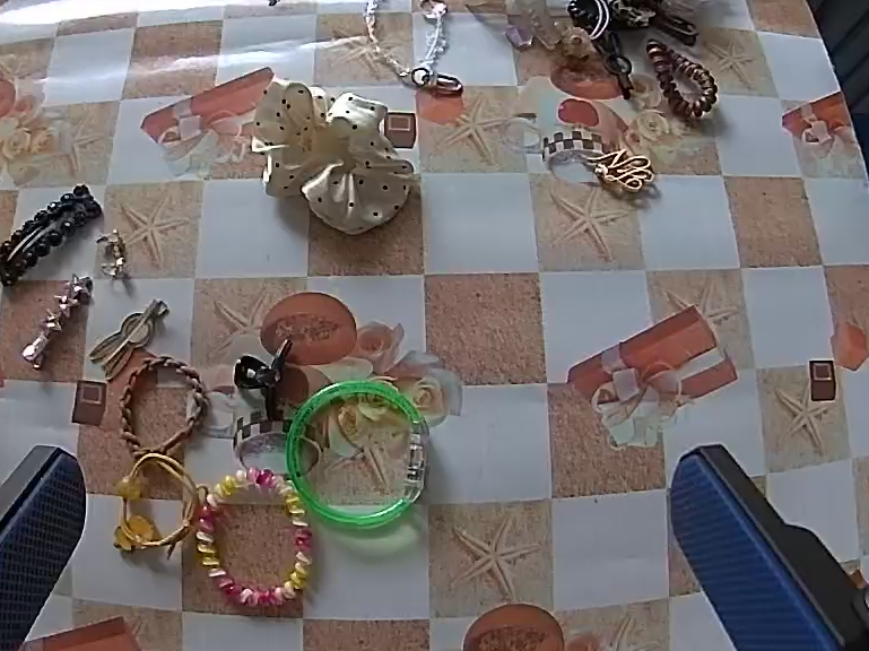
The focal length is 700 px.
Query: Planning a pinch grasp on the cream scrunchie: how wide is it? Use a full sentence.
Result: The cream scrunchie is roughly 67 mm across.
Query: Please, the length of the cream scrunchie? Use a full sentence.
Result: Taking its longest dimension, the cream scrunchie measures about 99 mm.
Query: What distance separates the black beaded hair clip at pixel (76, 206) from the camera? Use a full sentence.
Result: From the lens, the black beaded hair clip at pixel (76, 206) is about 414 mm away.
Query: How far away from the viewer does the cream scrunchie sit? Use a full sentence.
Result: Judging by eye, the cream scrunchie is 394 mm from the camera.
